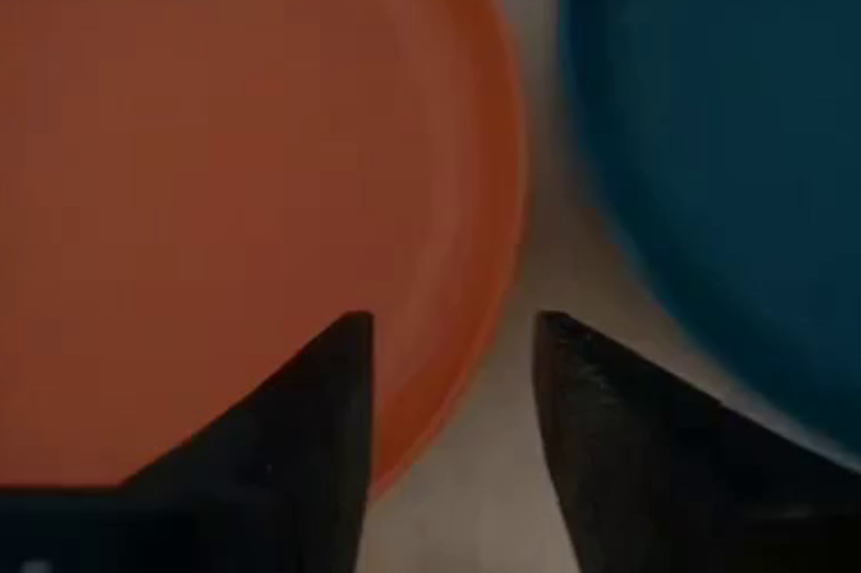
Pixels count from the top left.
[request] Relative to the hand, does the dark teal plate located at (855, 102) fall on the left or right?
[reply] right
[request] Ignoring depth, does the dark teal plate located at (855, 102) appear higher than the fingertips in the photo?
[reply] yes
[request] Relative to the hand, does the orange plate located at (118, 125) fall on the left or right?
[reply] left
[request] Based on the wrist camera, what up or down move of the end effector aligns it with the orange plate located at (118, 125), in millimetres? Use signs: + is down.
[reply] -13
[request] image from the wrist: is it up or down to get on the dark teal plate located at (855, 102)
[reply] up
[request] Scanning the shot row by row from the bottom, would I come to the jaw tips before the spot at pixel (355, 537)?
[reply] no
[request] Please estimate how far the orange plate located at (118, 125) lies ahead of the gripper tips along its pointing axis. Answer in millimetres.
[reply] 96
